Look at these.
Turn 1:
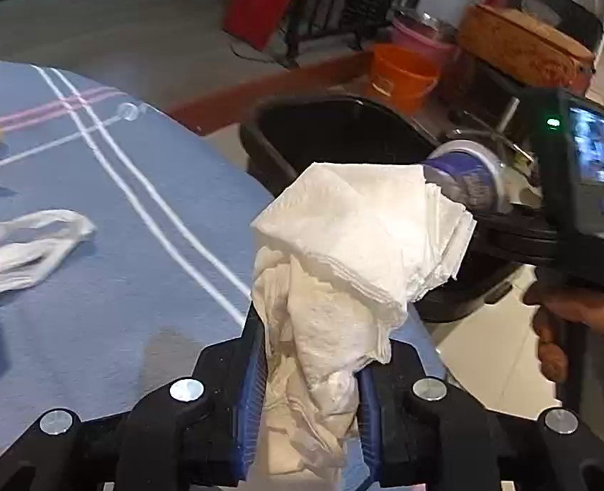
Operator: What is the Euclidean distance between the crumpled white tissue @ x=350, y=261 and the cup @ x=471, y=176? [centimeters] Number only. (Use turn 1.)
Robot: 22.4
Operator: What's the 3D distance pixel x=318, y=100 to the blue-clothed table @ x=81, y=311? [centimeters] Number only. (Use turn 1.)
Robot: 36.4
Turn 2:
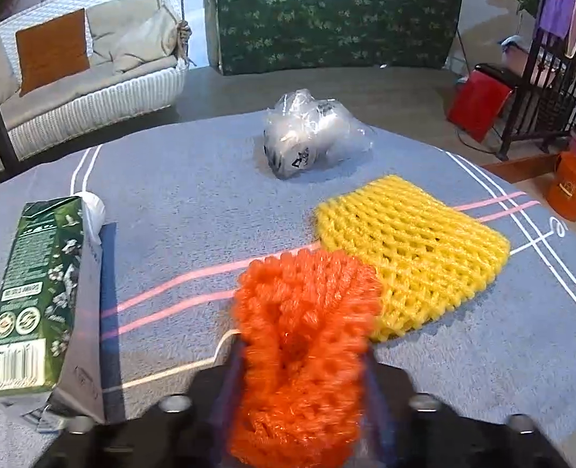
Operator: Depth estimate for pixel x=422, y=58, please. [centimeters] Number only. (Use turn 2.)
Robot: 215.9
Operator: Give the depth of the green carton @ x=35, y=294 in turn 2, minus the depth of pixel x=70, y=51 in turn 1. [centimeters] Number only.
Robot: -114.8
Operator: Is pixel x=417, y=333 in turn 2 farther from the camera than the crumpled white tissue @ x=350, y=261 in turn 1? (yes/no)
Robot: Yes
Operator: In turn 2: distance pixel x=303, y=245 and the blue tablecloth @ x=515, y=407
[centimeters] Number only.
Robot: 14.2
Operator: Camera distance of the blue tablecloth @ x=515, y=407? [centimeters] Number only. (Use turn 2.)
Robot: 11.4
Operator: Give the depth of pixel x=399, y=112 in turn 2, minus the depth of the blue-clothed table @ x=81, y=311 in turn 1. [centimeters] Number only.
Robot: 132.0
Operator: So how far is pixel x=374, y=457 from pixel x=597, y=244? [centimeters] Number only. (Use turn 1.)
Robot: 16.4
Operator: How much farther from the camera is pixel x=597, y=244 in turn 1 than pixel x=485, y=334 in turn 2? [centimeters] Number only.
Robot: 2.5
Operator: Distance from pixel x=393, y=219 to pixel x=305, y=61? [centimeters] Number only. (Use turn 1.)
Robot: 163.2
